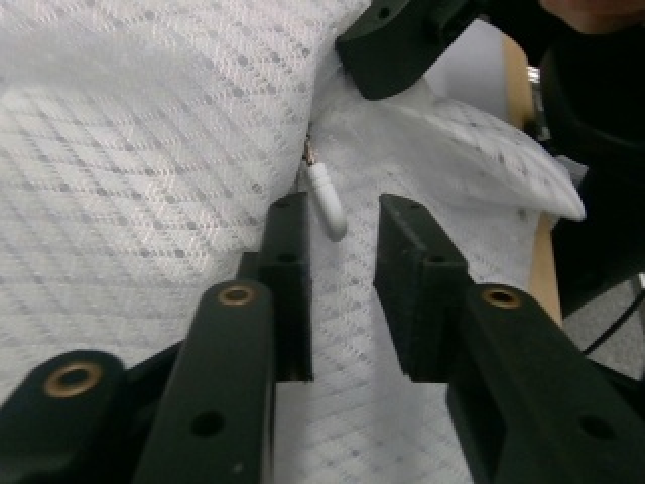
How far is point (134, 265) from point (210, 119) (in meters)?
0.052

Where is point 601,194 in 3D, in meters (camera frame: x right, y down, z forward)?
(0.164, -0.028, 0.258)

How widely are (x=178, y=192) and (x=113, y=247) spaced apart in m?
0.026

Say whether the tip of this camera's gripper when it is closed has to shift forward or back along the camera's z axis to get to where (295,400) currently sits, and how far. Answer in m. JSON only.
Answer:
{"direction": "forward", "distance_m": 0.026}

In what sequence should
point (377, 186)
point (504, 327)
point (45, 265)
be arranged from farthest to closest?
point (377, 186)
point (45, 265)
point (504, 327)

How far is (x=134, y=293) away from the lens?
0.435 feet

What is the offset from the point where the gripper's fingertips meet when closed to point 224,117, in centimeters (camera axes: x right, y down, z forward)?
(-3.9, -4.2, 2.7)

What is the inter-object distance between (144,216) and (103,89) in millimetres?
45

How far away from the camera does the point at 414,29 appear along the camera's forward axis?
14.4 cm

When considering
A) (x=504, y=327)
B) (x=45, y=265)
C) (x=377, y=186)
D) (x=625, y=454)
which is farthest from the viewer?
(x=377, y=186)

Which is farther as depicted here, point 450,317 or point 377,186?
point 377,186

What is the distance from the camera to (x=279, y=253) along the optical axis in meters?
0.087

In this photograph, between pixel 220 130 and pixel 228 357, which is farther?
pixel 220 130

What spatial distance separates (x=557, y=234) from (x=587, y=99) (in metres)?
0.141

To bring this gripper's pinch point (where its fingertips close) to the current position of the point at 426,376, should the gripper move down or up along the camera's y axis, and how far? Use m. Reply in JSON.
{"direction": "down", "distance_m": 0.023}

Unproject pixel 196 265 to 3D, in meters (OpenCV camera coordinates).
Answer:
(-0.038, 0.007, 0.132)

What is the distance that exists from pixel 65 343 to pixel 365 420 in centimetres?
9.4

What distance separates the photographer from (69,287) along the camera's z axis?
5.06 inches

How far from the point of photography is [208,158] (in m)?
0.140

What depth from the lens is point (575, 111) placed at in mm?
187

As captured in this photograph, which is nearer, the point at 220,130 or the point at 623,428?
the point at 623,428

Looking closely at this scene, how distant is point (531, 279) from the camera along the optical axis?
186 millimetres

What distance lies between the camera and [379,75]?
154 mm

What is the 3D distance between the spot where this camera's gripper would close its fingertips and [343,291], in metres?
0.044

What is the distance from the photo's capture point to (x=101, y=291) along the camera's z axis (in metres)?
0.131

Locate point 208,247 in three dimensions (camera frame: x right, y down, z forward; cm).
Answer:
(-3.5, 0.2, 13.3)

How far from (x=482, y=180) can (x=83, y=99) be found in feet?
0.471
